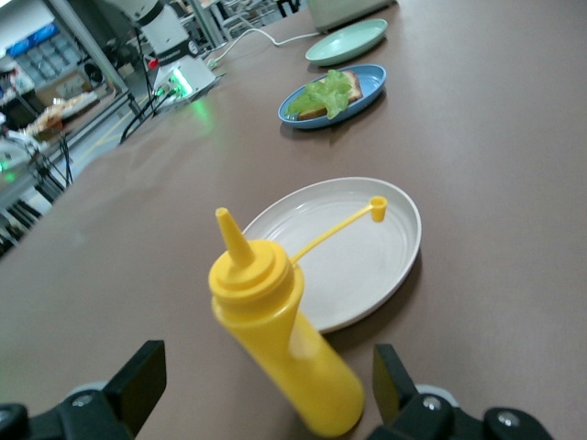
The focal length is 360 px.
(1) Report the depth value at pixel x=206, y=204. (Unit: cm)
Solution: roughly 54.6 centimetres
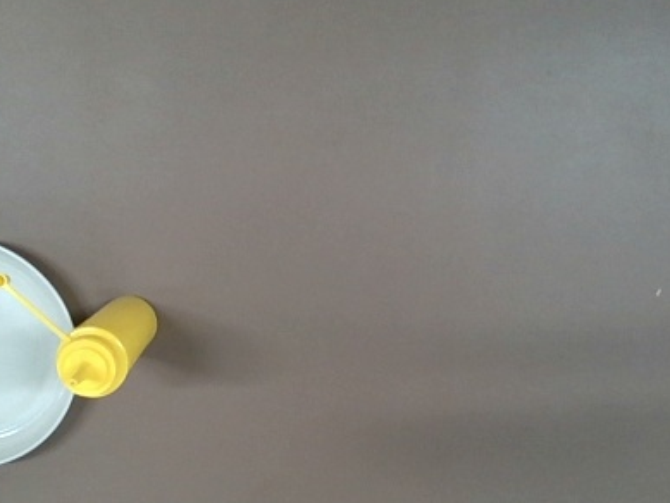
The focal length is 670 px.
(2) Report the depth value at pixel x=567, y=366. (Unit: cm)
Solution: roughly 59.5 centimetres
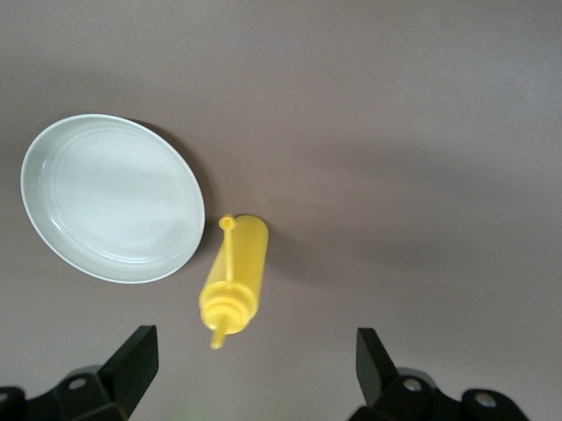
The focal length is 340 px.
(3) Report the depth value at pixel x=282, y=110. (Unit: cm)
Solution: roughly 35.1 centimetres
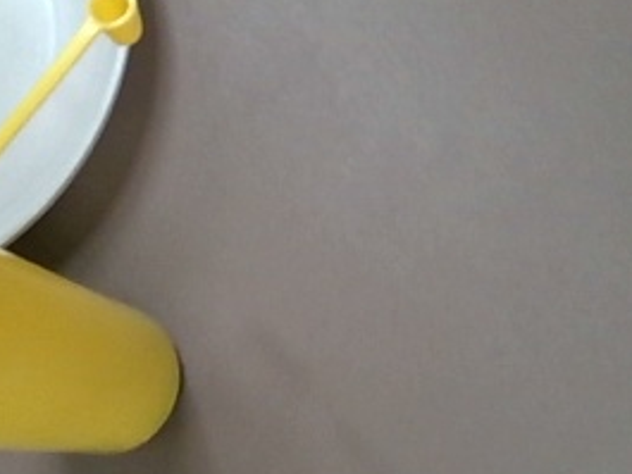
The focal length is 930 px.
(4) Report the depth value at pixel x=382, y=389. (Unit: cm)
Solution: roughly 28.6 centimetres
